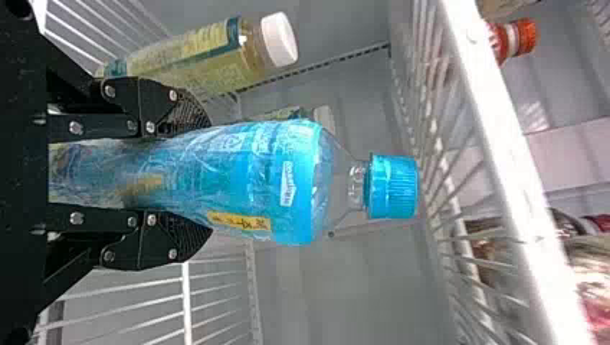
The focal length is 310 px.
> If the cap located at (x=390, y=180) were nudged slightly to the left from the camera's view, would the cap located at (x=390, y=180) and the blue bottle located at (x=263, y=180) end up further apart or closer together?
closer together
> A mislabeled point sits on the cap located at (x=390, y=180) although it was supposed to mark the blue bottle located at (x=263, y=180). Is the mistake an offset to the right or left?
right
